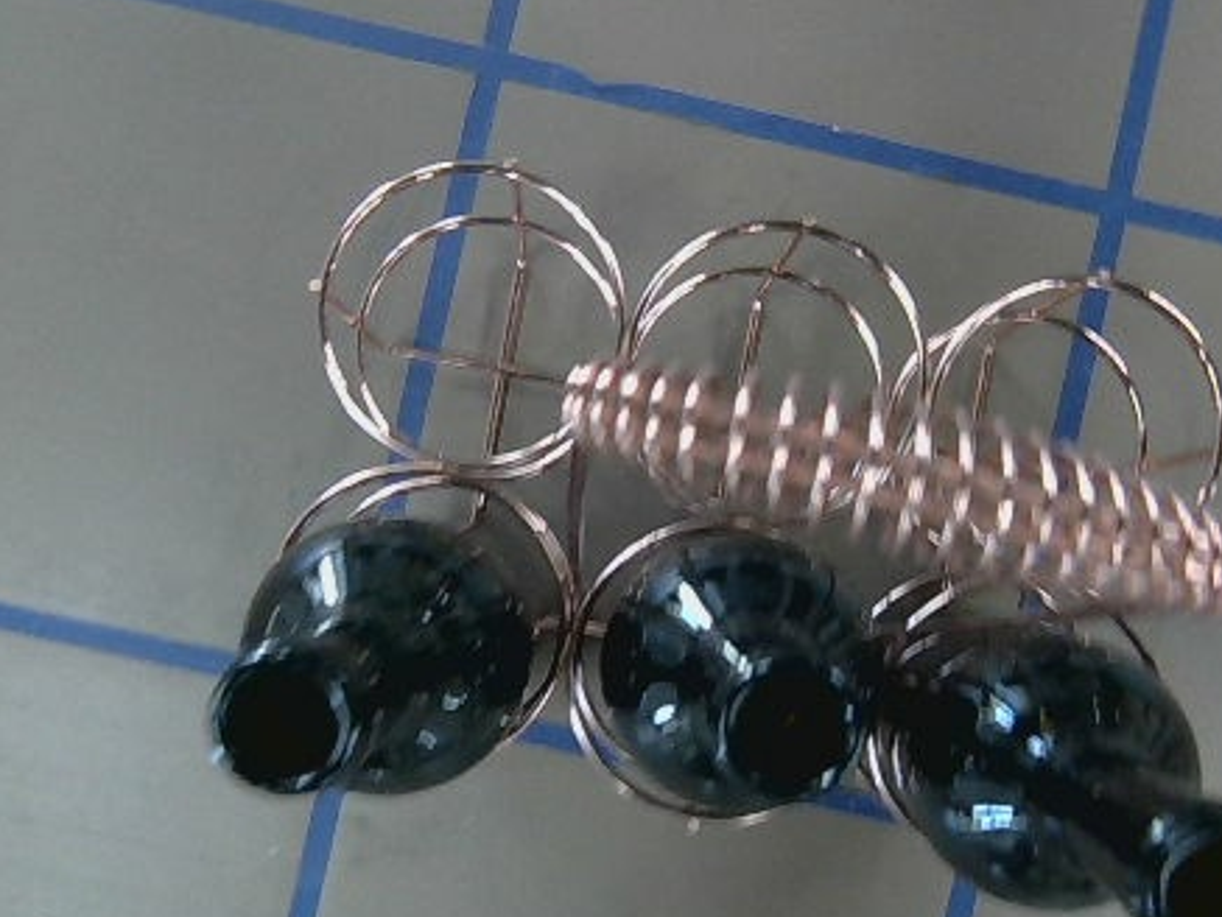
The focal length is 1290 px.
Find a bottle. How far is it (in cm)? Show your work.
Pixel: (1038, 753)
Edge pixels: (1038, 904), (1144, 667)
Size in the image = √((1144 - 1038)² + (904 - 667)²) = 260 px
Real size ≈ 6.4 cm
Depth = focal length × real size / size in the image = 1290 × 6.4 / 260 = 31.8 cm
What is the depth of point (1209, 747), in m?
0.485
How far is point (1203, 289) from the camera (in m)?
0.483
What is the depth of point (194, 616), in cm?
47.9
